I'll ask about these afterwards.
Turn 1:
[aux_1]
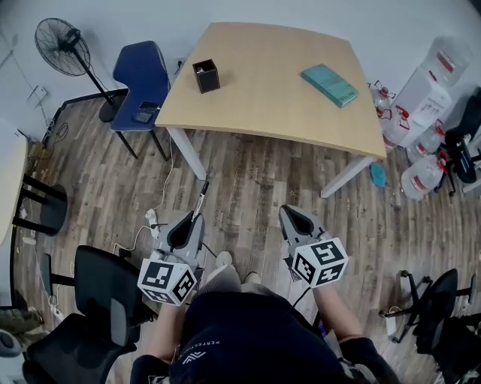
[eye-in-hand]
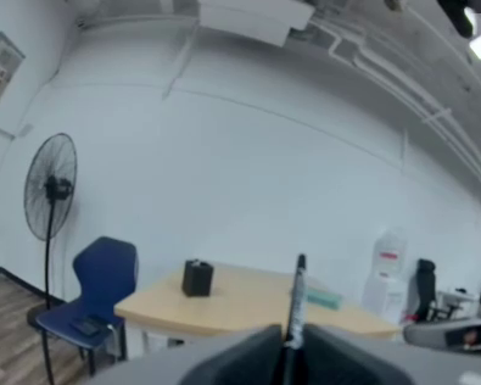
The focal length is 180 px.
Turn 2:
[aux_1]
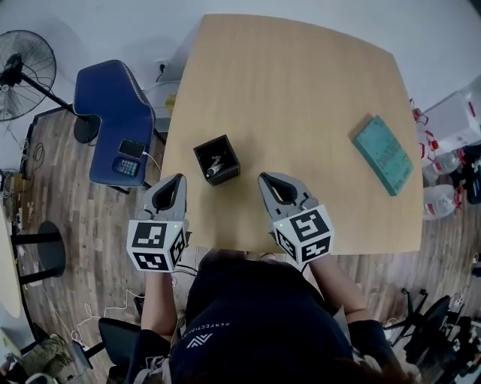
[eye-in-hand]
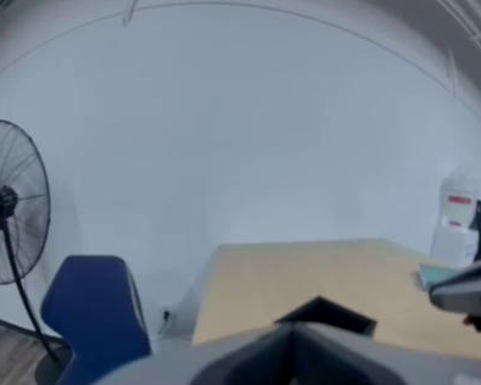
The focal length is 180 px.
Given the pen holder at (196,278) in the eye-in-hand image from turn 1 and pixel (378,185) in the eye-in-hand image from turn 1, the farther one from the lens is pixel (378,185) in the eye-in-hand image from turn 1.
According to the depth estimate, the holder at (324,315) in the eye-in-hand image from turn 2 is 0.6 feet from the camera.
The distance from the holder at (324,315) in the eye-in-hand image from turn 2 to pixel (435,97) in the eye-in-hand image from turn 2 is 6.3 feet.
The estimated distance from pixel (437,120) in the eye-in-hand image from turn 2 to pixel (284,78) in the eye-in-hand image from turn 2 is 4.3 feet.
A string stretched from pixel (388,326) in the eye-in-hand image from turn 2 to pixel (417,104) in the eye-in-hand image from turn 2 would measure 5.1 feet.
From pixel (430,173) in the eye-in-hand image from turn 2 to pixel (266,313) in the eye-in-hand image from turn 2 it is 5.1 feet.
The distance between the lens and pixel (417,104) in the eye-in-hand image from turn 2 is 3.1 feet.
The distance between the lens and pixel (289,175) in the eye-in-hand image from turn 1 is 5.1 feet.
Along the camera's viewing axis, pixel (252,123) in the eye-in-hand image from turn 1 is 5.3 feet out.
